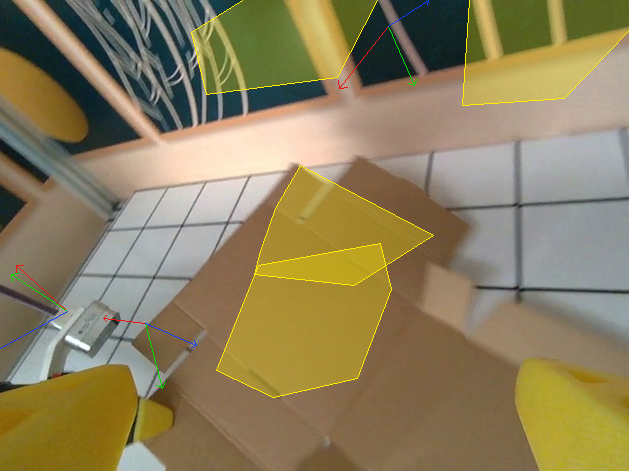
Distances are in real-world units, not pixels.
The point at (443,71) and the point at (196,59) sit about 30.0 centimeters from each other.
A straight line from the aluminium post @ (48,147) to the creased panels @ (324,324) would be 67.2 centimeters long.
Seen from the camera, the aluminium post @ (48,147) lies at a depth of 72.5 centimeters.
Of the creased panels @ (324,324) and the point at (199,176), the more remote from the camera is the point at (199,176).
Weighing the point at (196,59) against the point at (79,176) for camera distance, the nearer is the point at (196,59).
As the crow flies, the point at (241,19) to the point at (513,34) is 28.1 centimeters.
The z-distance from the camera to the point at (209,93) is 52.7 centimeters.
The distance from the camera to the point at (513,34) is 36.4 centimeters.
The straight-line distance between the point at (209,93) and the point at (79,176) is 42.2 centimeters.
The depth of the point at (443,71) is 41.2 centimeters.
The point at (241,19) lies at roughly 42.5 centimeters from the camera.
